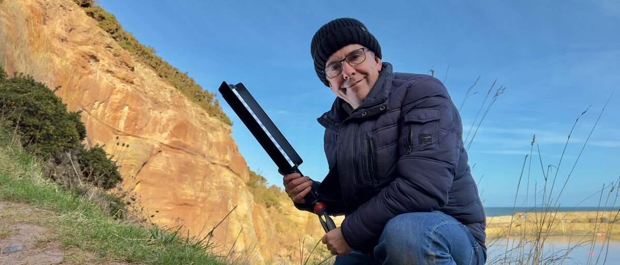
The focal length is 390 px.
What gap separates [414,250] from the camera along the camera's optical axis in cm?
149

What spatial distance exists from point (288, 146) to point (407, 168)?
718 millimetres

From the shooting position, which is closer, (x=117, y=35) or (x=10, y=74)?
(x=10, y=74)

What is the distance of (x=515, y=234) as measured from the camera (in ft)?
10.5

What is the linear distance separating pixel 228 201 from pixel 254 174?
5.71 m

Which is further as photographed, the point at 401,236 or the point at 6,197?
the point at 6,197

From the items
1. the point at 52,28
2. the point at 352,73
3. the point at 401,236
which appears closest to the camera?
the point at 401,236

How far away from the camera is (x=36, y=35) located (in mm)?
11500

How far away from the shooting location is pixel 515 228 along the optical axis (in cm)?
326

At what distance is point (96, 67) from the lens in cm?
1260

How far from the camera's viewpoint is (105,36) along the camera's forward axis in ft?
45.2

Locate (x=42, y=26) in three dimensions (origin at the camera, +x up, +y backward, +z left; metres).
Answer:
(3.20, -11.84, 8.02)

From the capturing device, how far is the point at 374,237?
162cm

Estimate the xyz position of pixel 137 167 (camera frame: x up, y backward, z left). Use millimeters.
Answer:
(-1055, -11938, 5226)

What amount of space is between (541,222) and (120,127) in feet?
40.6

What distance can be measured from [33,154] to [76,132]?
992 millimetres

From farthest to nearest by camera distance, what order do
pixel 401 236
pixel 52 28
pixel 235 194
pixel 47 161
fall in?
pixel 235 194
pixel 52 28
pixel 47 161
pixel 401 236

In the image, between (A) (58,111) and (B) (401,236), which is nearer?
(B) (401,236)

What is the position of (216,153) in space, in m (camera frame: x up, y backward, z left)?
(-0.84, -15.44, 3.67)

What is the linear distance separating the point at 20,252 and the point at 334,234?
247 centimetres

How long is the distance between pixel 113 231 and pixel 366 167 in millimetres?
2586

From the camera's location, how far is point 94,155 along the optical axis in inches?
311

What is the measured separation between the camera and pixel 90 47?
12734 millimetres
